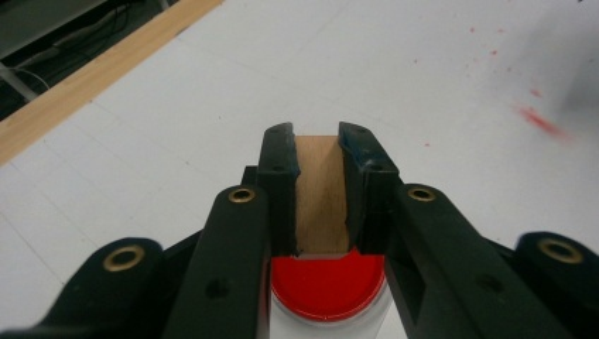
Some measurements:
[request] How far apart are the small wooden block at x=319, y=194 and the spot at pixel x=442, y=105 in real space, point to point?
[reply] approximately 0.213 metres
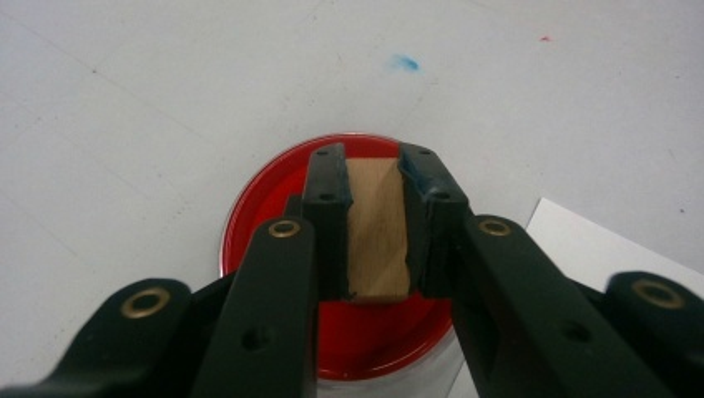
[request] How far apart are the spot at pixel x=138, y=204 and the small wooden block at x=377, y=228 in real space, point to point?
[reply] approximately 0.096 metres
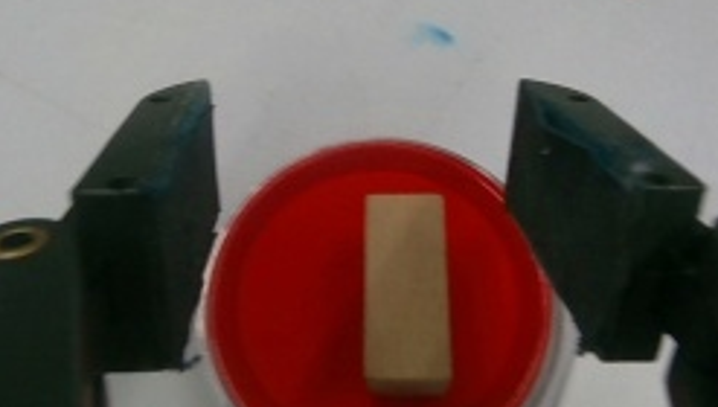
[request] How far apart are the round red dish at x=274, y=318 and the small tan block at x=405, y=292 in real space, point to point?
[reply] approximately 0.037 metres
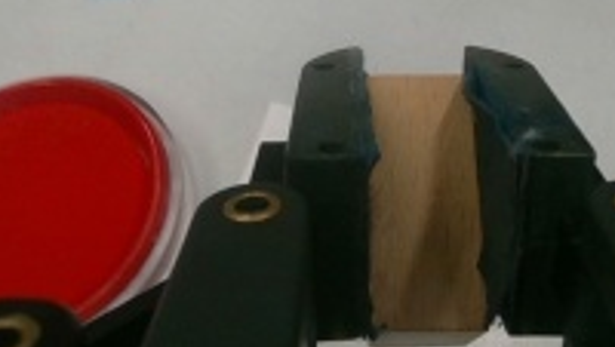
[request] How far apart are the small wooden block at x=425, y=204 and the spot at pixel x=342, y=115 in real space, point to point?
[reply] approximately 0.018 metres
